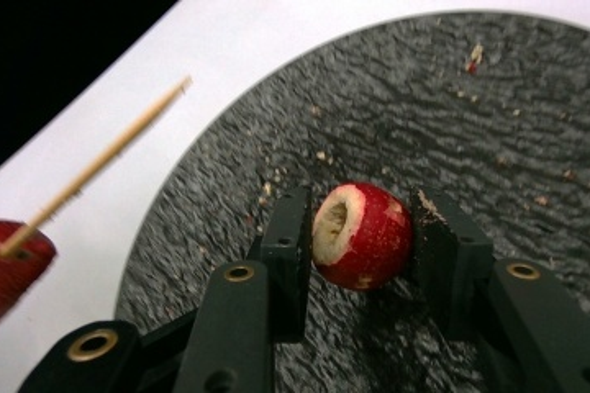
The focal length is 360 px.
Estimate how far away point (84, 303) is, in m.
0.197
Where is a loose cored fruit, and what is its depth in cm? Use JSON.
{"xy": [363, 236], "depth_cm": 8.9}
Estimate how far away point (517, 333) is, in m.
0.054
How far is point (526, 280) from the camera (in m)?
0.064
